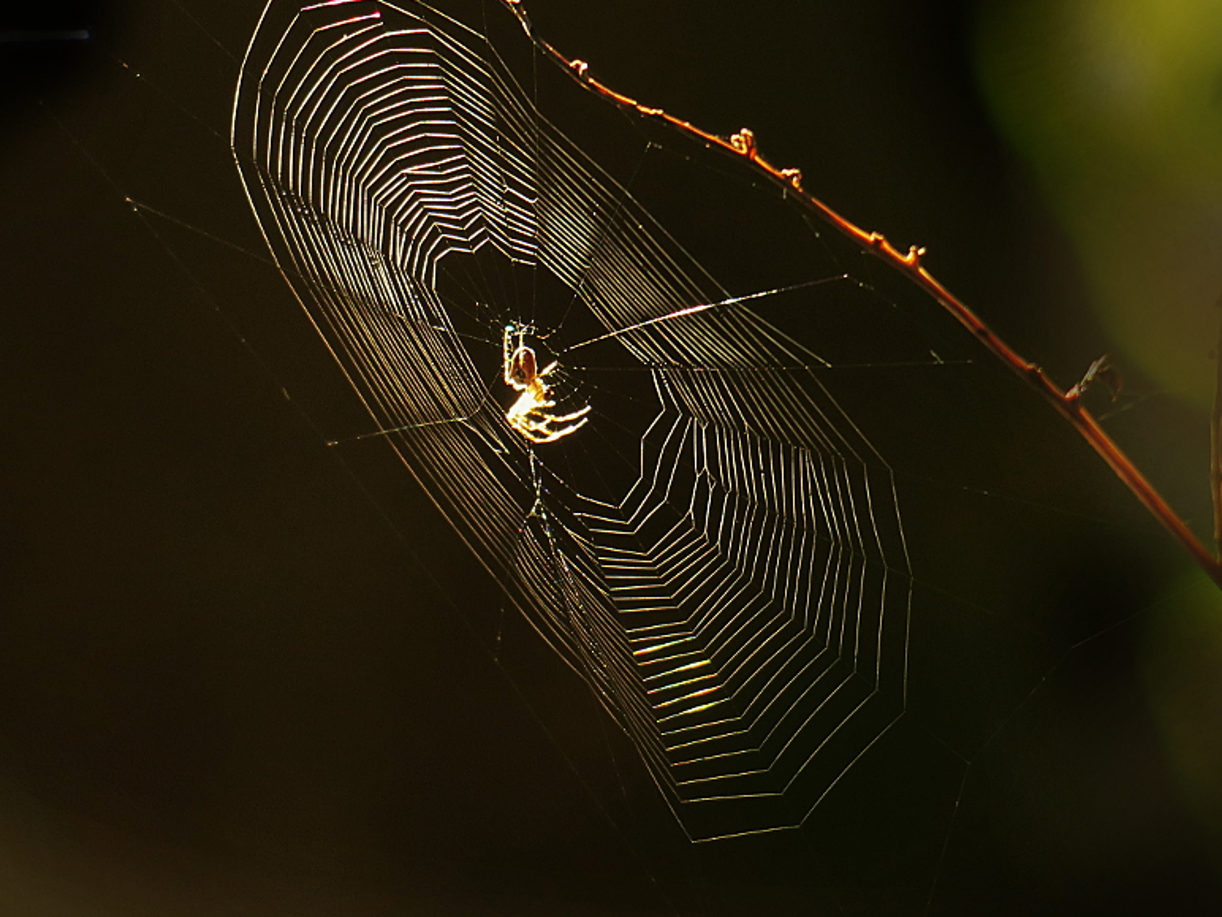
Compare the depth of the surface at <1059, 629> and the spider. Which is farther?

the spider

Calculate the distance from the spider located at <534, 393> to the orb web spiral located at <632, 331>.

1.3 inches

If I'm looking through this camera, how far away is the orb web spiral?

6.8 inches

Tell me the distance from the camera to the surface at <863, 374>.

6.7 inches

For this image, determine the depth of the surface at <719, 512>.

7.6 inches

